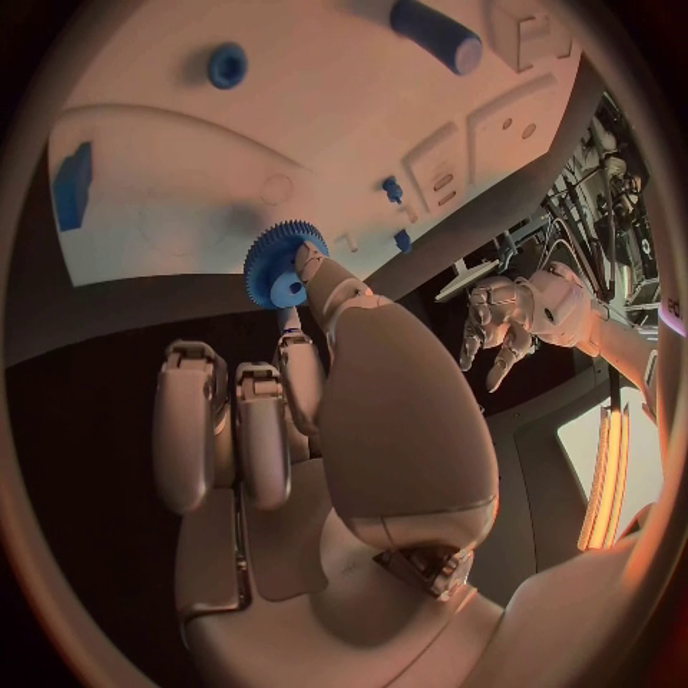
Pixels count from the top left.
| farther from lens, the point at (490, 261) or the point at (336, 248) | The point at (490, 261) |
| the point at (376, 168) or the point at (257, 158) farther away | The point at (376, 168) |
| the point at (331, 227) z-depth | 180 mm |
| lens-to-point at (459, 211) distance | 245 mm |
| the point at (452, 214) observed depth | 247 mm |
| true distance the point at (459, 211) to the point at (376, 168) | 208 mm |
| 3D dist the point at (336, 248) to the point at (257, 158) | 141 mm |
| 3D dist the point at (452, 214) to the point at (490, 261) | 1312 mm |
